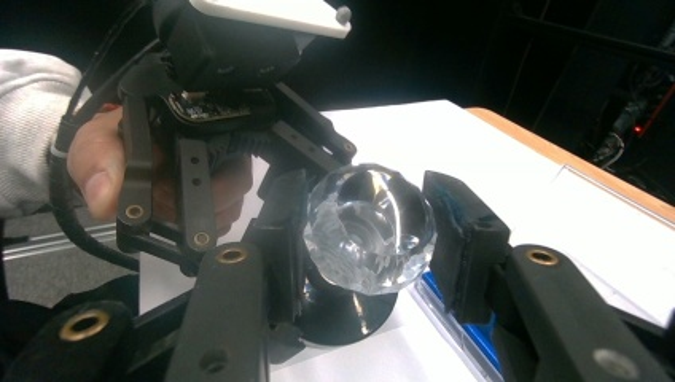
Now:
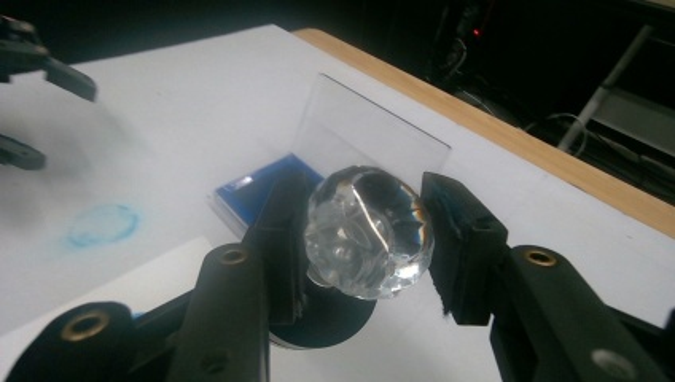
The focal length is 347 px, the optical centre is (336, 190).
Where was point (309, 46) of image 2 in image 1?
[487, 126]
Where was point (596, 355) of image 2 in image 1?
on the gripper
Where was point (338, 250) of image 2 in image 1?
moved
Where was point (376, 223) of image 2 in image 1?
moved
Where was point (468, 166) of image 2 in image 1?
out of view
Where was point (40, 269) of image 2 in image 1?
hidden
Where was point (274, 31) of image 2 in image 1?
[447, 105]
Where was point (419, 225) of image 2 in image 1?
moved
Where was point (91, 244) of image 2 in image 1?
hidden
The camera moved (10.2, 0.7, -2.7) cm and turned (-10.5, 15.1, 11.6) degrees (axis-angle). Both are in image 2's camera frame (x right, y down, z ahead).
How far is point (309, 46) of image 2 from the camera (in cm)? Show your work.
In image 1: (487, 126)
Lens distortion: small
Corrected for the turn = (487, 126) rotated by (10.5, -15.1, -11.6) degrees = (371, 44)
Parallax in x = 371 - 309 = 62 px
Pixels from centre = 371 - 336 = 35 px
Depth = (focal length * move right - pixels from centre * move ahead) / parallax = (347 * 10.2 - 35 * (-2.7)) / 62 = (3539.4 - (-94.5)) / 62 = 3633.9 / 62 = 58.6 cm
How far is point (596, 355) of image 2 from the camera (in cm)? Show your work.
In image 1: it moves with the camera, so can't triangulate
Estimated depth ~ 4.7 cm
